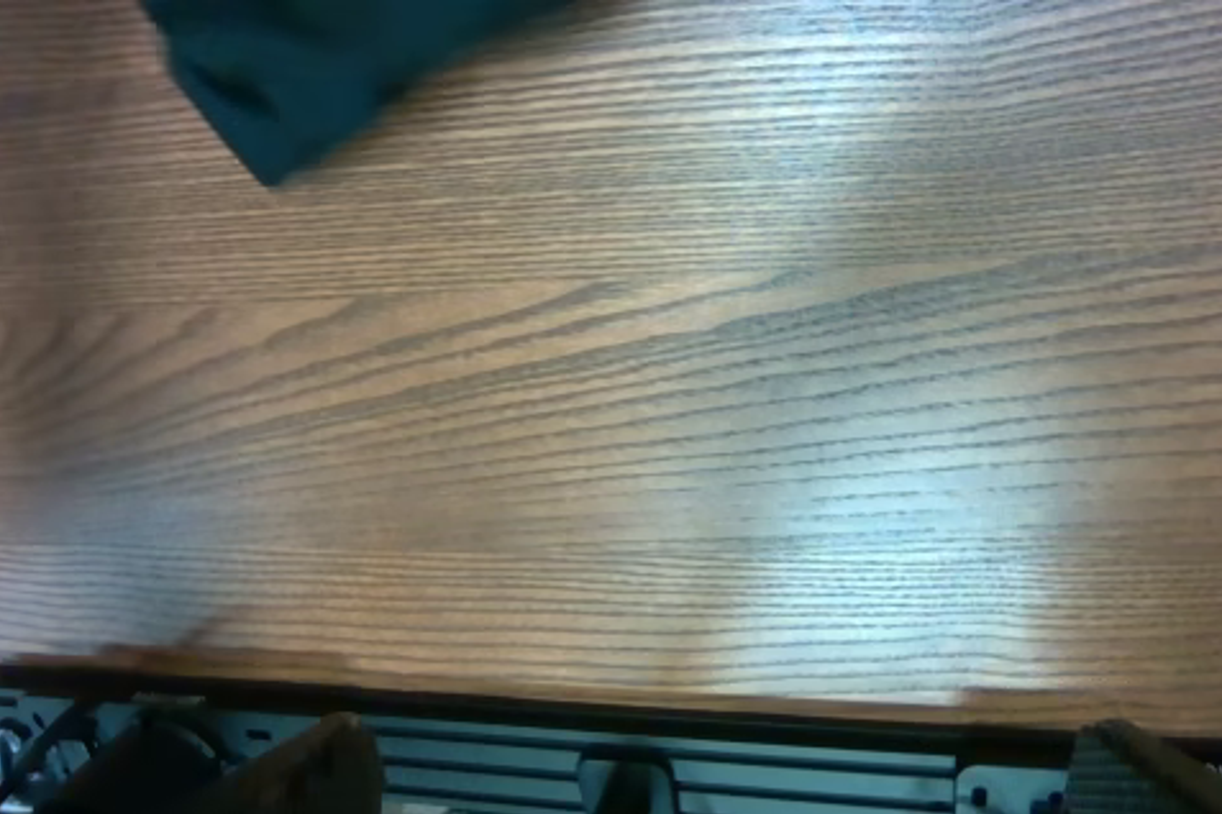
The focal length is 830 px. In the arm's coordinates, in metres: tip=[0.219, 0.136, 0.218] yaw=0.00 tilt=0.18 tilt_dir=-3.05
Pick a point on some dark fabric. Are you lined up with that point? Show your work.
Dark fabric: pixel (288, 65)
Spot straight below the gripper: (842, 285)
Error right in the picture ≈ -0.203 m
Error up in the picture ≈ 0.072 m
Picture right, in the arm's axes = (cos(yaw), sin(yaw)) = (cos(0.00), sin(0.00)) = (1.000, 0.000)
Picture up, in the arm's axes = (-sin(yaw), cos(yaw)) = (0.000, 1.000)
Move = error right × picture right + error up × picture up = -0.203 × (1.000, 0.000) + 0.072 × (0.000, 1.000) = (-0.203, 0.072) m
New position = tip + move = (0.219, 0.136) + (-0.203, 0.072) = (0.016, 0.208) m
Length of the move = √((-0.203)² + 0.072²) = 0.215 m
Lined up (within 0.02 m)? 0.215 ≥ 0.02, so no
